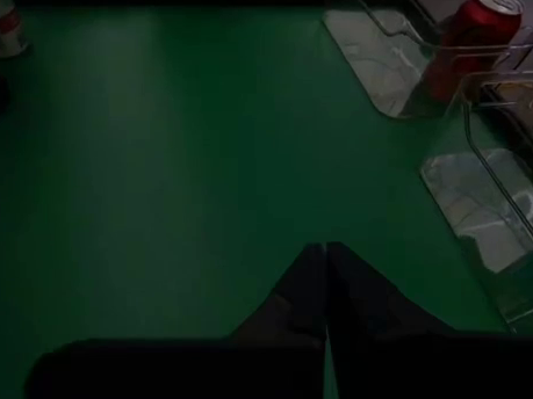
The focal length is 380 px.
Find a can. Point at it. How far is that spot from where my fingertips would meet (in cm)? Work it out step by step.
Where the fingertips would meet: at (313, 256), depth ≈ 10.9 cm
Can: at (488, 17), depth ≈ 38.5 cm
Ahead = object depth − fingertip depth = 38.5 − 10.9 = 27.6 cm
Right of the fingertips ≈ 20.8 cm
Down from the fingertips ≈ -20.0 cm
Total distance = √(ahead² + right² + down²) = √(27.6² + 20.8² + (-20.0)²) = 39.9 cm
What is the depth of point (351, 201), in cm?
36.7
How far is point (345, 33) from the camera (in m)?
0.545
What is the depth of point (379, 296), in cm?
7.0
